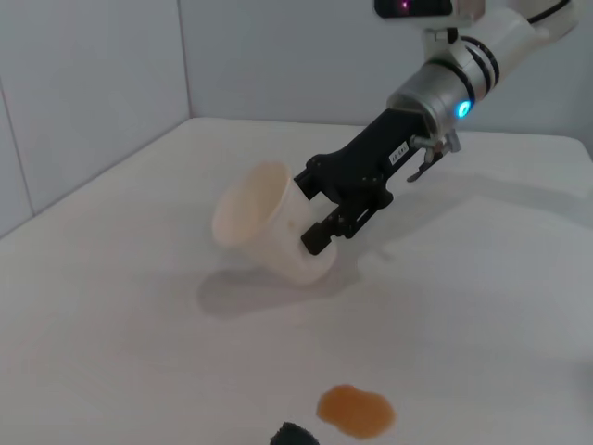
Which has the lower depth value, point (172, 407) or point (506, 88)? point (172, 407)
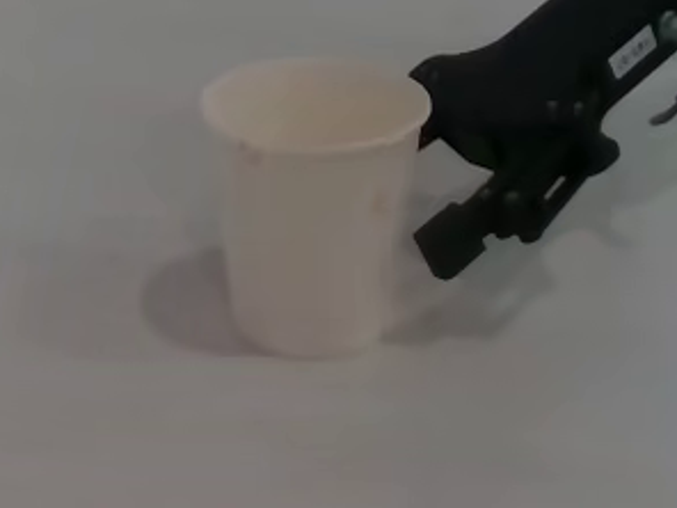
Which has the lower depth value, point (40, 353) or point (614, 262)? point (40, 353)
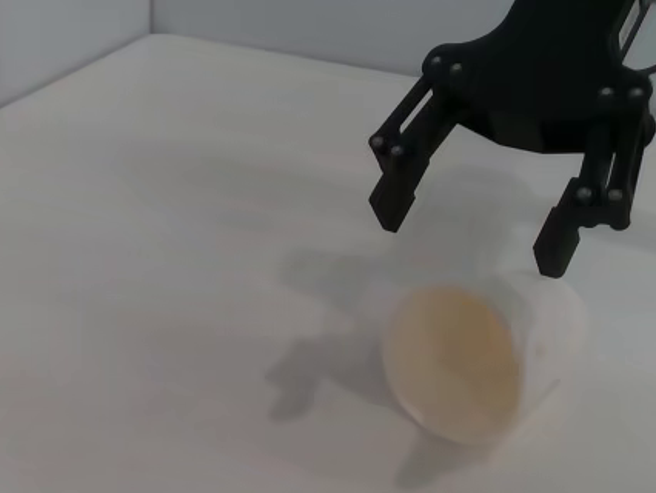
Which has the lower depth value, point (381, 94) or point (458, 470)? point (458, 470)
